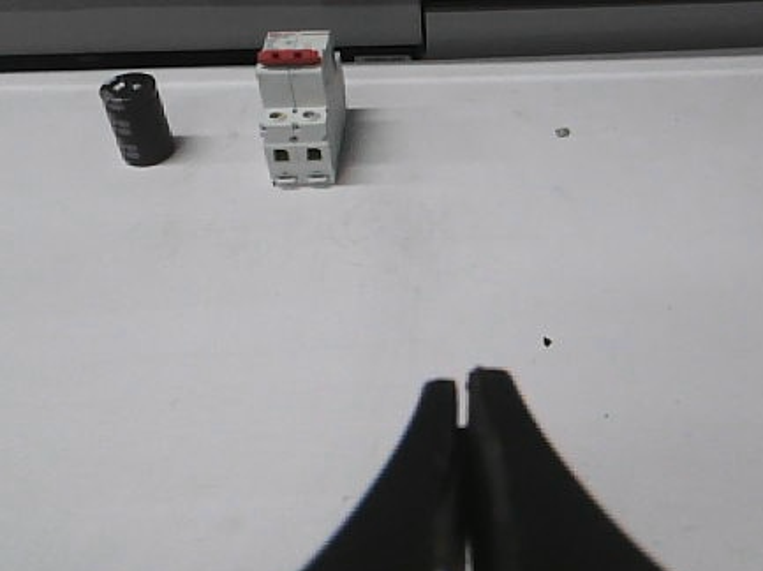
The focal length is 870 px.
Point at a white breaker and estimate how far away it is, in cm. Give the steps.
Position in the image: (298, 67)
Endpoints: (298, 32), (305, 184)
Apparent span = √((305 − 298)² + (184 − 32)²) = 152 px
Physical span ≈ 8.3 cm
Distance = focal length × physical span / apparent span = 870 × 8.3 / 152 = 47.5 cm
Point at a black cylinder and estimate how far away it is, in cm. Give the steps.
Position in the image: (131, 94)
Endpoints: (123, 74), (153, 164)
Apparent span = √((153 − 123)² + (164 − 74)²) = 95 px
Physical span ≈ 5.3 cm
Distance = focal length × physical span / apparent span = 870 × 5.3 / 95 = 48.5 cm
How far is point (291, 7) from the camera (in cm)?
56.0
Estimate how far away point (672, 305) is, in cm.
40.2
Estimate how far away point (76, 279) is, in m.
0.429
